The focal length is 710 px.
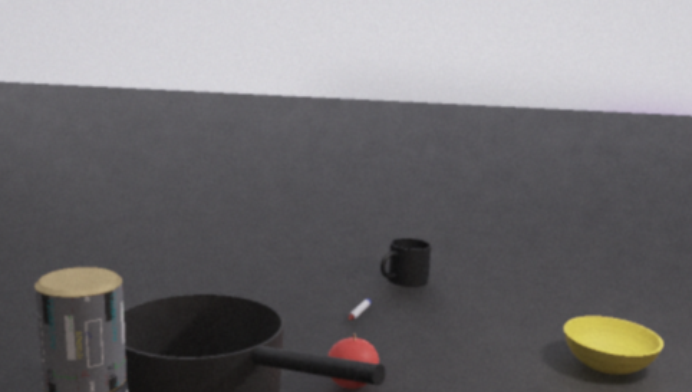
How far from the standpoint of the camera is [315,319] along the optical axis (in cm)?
118.4

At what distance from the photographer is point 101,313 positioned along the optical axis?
26.36 inches

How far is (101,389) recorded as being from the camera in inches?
26.89

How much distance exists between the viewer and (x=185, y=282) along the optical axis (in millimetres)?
1336

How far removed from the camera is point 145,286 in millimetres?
1304

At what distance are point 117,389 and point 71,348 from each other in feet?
0.227

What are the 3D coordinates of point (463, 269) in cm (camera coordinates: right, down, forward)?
(25.0, 15.7, 149.1)

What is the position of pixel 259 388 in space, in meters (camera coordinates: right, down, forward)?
(-0.100, 0.223, 0.816)

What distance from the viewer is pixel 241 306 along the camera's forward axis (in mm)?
951

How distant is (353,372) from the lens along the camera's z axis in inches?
27.79

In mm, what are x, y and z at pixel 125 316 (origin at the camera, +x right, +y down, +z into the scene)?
(-268, 149, 889)

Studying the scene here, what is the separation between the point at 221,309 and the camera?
37.79 inches

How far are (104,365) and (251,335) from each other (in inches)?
11.40

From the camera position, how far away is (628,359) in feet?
3.186
